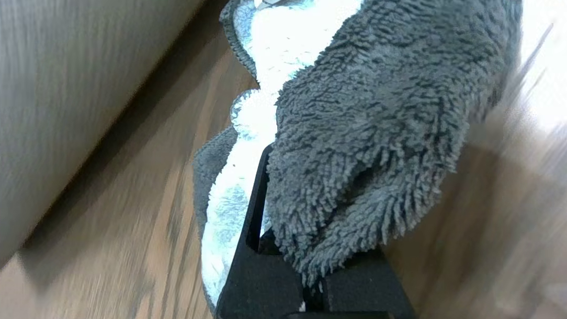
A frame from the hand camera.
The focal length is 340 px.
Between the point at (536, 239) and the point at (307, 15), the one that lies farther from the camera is the point at (307, 15).
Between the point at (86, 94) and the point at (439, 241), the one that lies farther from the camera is the point at (86, 94).
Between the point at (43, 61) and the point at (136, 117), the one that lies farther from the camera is the point at (136, 117).
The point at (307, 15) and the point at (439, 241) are 10 cm apart.
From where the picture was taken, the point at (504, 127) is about 11 cm away.
